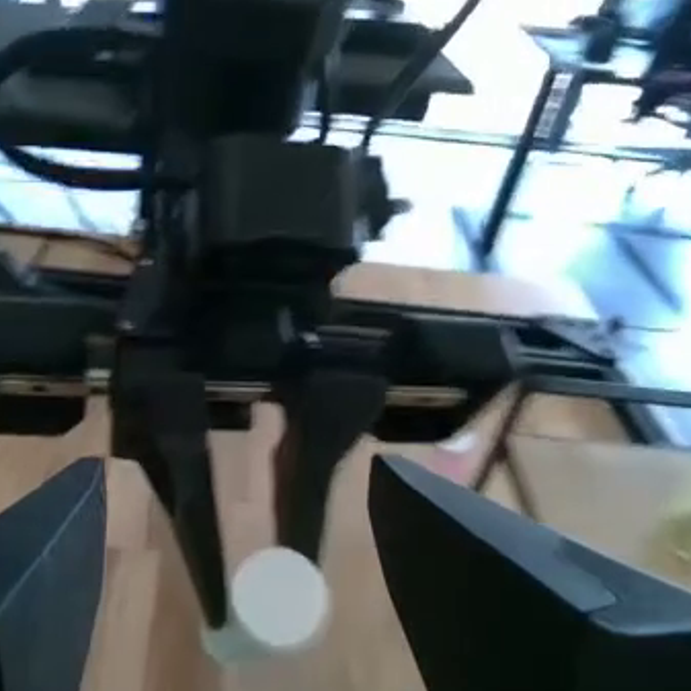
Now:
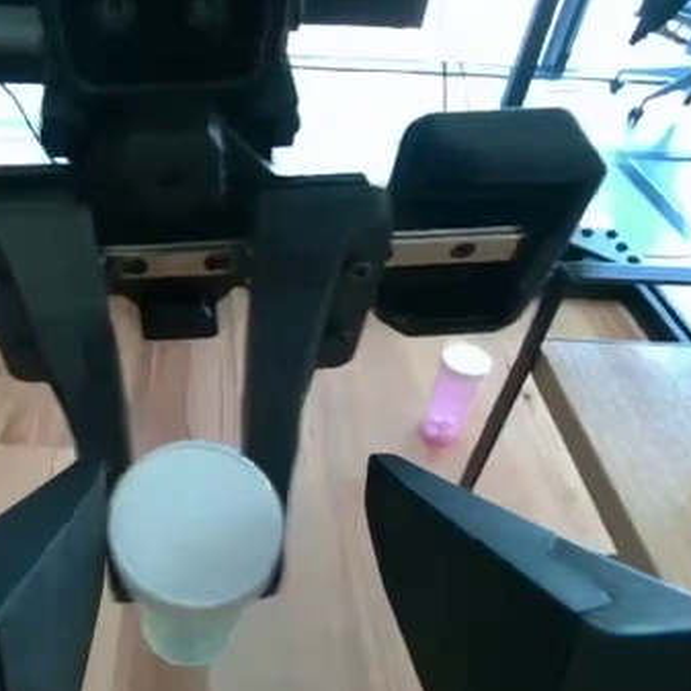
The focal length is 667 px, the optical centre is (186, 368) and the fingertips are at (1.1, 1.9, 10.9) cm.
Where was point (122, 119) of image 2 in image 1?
[224, 304]
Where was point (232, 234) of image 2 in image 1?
[278, 378]
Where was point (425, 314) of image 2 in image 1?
[401, 431]
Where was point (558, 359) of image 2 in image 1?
[524, 452]
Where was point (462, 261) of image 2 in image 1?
[427, 405]
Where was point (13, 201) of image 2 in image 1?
[142, 350]
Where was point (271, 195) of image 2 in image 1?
[319, 373]
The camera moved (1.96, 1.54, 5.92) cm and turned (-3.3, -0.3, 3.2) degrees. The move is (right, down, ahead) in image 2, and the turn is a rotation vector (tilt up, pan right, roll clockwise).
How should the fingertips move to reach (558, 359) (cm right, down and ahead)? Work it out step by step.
Match in image 1: (524, 452)
Lens distortion: small
With the camera's turn undone = (524, 452) rotated by (3.3, 0.3, -3.2) degrees = (530, 394)
Parallax in y = 394 - 359 = 35 px
Pixels from centre = 394 - 368 = 26 px
Depth = (focal length * move down - pixels from centre * move ahead) / parallax = (667 * 1.54 - 26 * 5.92) / 35 = (1027.18 - 153.92) / 35 = 873.26 / 35 = 25.0 cm
Right of the camera ~ 14.1 cm
Down from the camera ~ -0.3 cm
Offset = (right, down, depth) - fingertips = (14.1, -0.3, 25.0) - (1.1, 1.9, 10.9) = (13.0, -2.2, 14.1) cm
Would closing now pinch that exact spot? no
